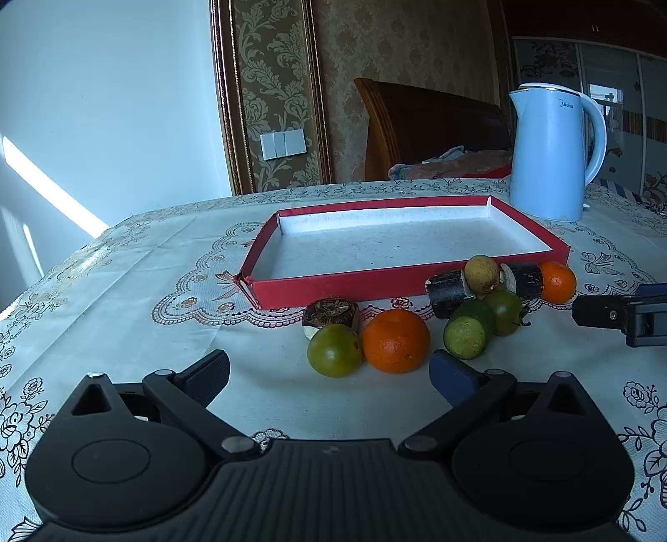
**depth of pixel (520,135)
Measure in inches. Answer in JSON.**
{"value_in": 16.8}

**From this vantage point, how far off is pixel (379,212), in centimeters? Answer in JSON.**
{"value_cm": 42.1}

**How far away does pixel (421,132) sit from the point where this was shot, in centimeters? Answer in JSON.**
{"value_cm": 138.1}

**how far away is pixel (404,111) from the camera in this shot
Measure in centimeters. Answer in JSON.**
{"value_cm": 129.6}

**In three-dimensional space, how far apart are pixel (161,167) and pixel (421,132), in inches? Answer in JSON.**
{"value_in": 46.6}

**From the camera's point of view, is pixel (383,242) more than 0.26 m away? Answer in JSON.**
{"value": true}

